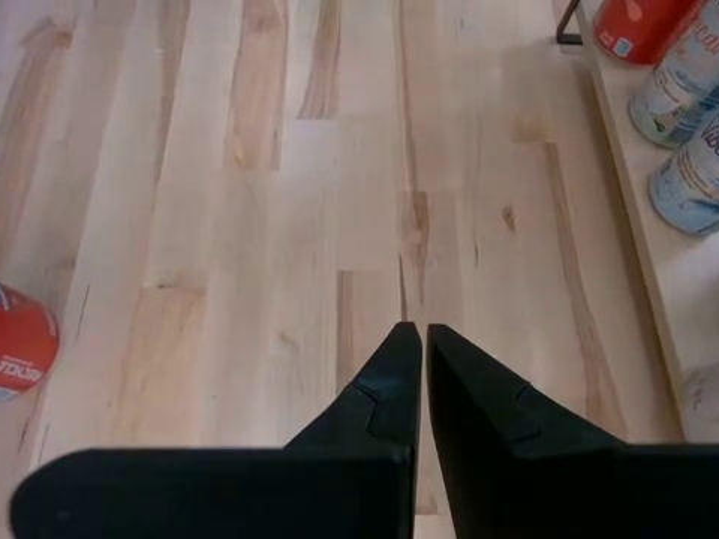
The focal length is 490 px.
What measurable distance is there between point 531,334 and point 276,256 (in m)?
0.184

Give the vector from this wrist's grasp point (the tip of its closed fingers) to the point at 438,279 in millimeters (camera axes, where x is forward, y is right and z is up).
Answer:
(232, 39, 11)

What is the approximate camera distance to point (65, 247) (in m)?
0.344

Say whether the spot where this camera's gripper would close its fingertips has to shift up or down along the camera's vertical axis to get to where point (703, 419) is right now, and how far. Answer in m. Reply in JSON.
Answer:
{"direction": "down", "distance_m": 0.062}

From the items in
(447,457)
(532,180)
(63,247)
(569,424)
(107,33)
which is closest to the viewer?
(569,424)

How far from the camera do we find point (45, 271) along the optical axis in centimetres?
33.7

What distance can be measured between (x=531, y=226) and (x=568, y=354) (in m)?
0.097

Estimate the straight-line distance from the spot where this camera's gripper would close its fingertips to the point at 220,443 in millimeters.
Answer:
232

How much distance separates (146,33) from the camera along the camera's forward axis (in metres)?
0.418

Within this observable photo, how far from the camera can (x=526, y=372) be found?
0.317 m

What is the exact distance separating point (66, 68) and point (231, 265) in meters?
0.226

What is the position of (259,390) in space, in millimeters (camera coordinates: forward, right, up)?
(311, -62, -76)

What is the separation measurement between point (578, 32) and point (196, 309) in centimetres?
40.0

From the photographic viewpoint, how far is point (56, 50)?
16.07 inches

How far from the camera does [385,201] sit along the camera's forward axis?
0.363 meters

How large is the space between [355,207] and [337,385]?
12.9cm

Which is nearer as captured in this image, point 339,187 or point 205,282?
point 205,282

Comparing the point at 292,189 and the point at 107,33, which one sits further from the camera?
the point at 107,33

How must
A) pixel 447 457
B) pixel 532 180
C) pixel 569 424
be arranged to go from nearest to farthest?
pixel 569 424, pixel 447 457, pixel 532 180

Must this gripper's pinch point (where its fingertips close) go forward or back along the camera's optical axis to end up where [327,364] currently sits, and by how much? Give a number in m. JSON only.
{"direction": "forward", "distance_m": 0.209}

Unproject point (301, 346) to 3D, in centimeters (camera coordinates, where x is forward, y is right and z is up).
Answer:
(32.2, -3.7, -5.0)

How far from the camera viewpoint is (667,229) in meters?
0.306

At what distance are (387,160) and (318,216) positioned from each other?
71 millimetres

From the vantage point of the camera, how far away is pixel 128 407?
1.004 ft

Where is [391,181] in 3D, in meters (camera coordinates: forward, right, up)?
(0.369, 0.025, 0.067)

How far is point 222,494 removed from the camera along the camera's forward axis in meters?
0.035
